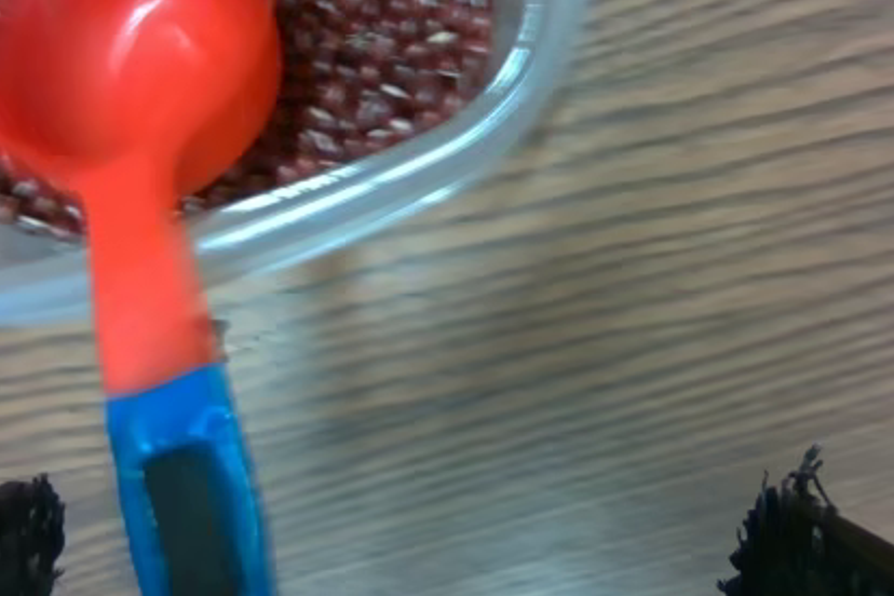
The horizontal offset in the image from the tool tip to the orange scoop at column 109, row 55 is 64 millimetres left.
Along the camera's viewing axis, the orange scoop at column 109, row 55 is 148 millimetres out.
Aiming the end effector at the orange scoop at column 109, row 55 requires, in the camera image, a move up.
